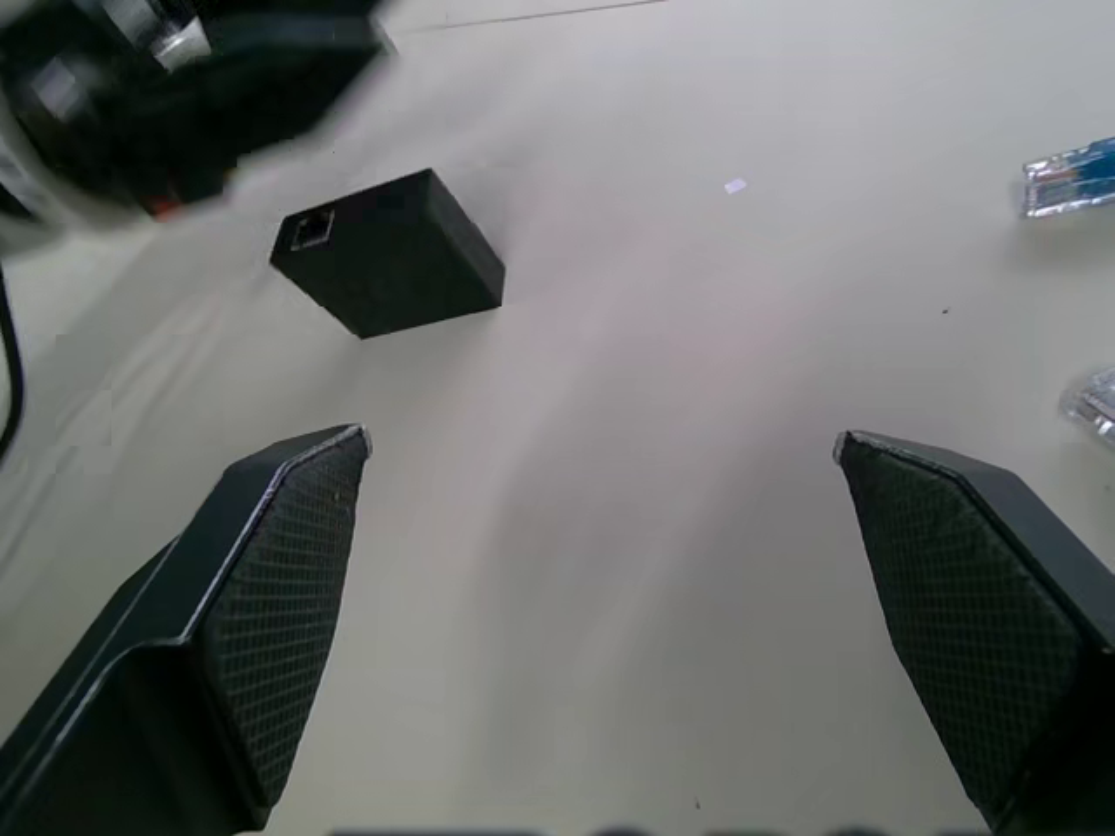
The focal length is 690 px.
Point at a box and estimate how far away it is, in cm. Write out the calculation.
Pixel: (391, 255)
Endpoints: (303, 290), (480, 231)
Apparent size = sqrt((480 - 303)^2 + (290 - 231)^2) = 187 px
True size ≈ 5.8 cm
Distance = focal length * true size / apparent size = 690 * 5.8 / 187 = 21.4 cm
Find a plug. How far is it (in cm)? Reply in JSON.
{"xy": [1072, 173], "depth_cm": 14.1}
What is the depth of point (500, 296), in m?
0.210
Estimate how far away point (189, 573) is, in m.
0.062
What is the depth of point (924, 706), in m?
0.079
